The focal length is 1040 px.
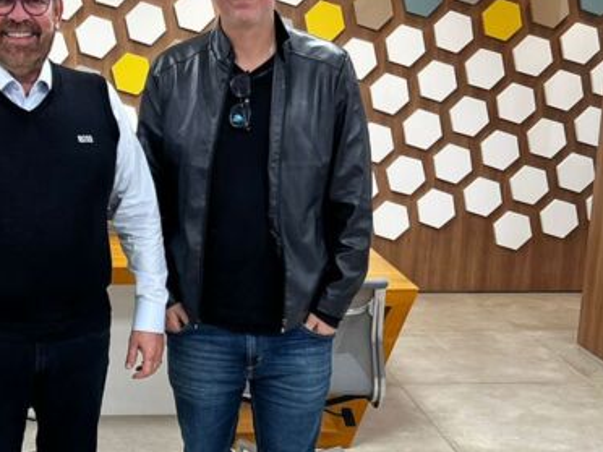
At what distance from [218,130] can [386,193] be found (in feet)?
14.5

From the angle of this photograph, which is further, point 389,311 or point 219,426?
point 389,311

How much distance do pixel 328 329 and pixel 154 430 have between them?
6.07ft

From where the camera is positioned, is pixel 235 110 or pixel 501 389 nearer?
pixel 235 110

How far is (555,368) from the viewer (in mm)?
5107

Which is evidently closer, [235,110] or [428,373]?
[235,110]

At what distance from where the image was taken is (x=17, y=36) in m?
2.02

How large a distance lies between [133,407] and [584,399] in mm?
1972

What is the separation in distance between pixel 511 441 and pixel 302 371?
199cm

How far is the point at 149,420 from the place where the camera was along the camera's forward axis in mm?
4074

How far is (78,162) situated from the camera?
2.10m

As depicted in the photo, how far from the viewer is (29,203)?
2.05 m

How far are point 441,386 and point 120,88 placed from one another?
107 inches

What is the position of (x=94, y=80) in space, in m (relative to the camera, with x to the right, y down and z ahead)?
(-0.44, -0.31, 2.20)

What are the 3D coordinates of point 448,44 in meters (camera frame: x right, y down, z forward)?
(0.87, -1.09, 6.50)

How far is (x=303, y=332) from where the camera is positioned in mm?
2320

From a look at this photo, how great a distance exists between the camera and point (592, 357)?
532 cm

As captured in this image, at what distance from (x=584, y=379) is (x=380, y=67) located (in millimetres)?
2404

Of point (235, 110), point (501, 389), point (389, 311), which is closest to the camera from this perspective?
point (235, 110)

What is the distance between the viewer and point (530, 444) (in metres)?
4.06

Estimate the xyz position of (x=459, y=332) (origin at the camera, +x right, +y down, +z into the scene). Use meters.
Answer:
(0.84, 0.58, 5.71)

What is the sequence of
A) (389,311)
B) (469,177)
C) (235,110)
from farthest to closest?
(469,177), (389,311), (235,110)

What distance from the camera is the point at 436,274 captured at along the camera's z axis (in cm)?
675
